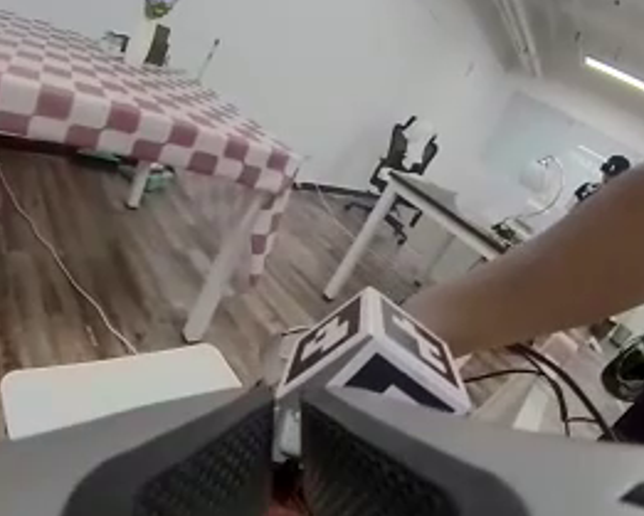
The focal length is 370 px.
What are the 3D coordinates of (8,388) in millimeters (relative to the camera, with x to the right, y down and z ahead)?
(-432, 203, 414)

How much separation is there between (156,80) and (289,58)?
5.262ft

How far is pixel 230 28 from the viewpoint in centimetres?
190.9

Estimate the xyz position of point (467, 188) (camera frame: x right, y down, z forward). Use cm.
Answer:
(68.6, -31.1, 170.1)

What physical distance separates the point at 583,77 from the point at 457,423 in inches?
232.84

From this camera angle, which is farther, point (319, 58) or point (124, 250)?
point (319, 58)

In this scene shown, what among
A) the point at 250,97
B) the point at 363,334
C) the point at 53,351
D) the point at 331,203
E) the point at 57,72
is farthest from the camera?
the point at 331,203

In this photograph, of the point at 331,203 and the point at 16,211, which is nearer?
the point at 16,211

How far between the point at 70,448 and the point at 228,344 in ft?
4.211

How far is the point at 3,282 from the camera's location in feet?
3.087

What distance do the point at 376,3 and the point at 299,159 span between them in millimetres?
2404

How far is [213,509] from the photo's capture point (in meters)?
0.083

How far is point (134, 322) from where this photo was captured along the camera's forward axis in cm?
113.4

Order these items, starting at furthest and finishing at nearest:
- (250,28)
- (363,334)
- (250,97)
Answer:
(250,97)
(250,28)
(363,334)

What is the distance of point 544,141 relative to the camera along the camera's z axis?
455.9cm

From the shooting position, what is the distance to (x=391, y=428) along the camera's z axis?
0.089 meters

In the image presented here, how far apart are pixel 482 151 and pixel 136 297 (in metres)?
5.130

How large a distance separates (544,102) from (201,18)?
15.487ft

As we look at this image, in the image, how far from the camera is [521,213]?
4.664ft

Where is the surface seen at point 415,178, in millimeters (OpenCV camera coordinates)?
(473, -386, 1828)

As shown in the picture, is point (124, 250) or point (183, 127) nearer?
point (183, 127)

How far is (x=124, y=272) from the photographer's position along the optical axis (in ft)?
4.222

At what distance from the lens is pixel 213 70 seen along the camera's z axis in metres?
2.008
